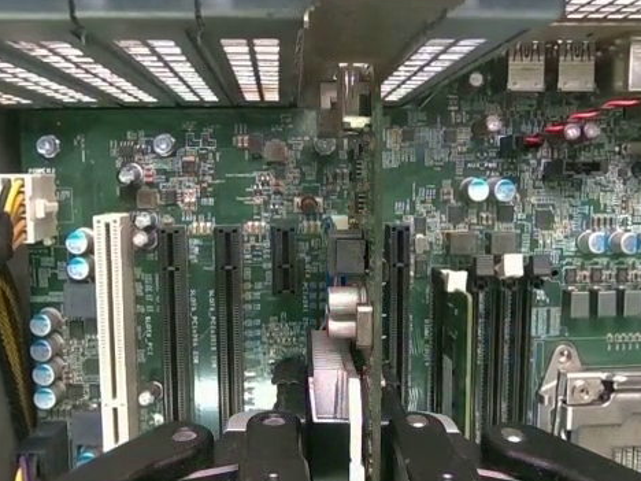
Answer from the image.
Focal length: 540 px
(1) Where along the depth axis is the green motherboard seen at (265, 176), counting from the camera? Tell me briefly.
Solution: Depth: 19.7 cm.
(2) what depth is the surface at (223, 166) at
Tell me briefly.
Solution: Estimated at 19.6 cm.
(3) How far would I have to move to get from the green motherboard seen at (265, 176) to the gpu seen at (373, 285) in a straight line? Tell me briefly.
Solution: It comes to 9.0 cm.
